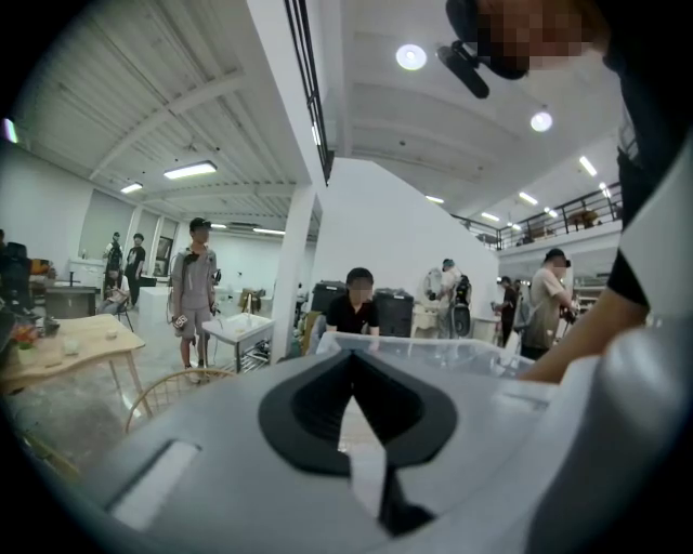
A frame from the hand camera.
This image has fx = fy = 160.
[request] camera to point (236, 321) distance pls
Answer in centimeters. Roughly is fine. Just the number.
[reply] 154
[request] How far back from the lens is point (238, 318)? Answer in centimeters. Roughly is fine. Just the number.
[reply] 164
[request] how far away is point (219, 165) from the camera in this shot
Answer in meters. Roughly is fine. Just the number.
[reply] 1.89
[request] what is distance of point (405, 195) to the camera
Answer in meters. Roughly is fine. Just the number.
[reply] 3.06
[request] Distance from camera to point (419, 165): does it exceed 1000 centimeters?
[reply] nope
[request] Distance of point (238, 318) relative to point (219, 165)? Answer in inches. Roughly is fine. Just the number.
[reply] 93
